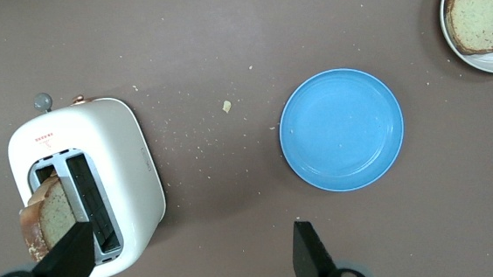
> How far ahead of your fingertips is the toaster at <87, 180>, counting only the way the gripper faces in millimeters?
271 millimeters
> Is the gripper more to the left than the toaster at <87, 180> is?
No
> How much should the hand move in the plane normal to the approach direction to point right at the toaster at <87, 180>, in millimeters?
Left: 157 millimeters, down: 66 millimeters
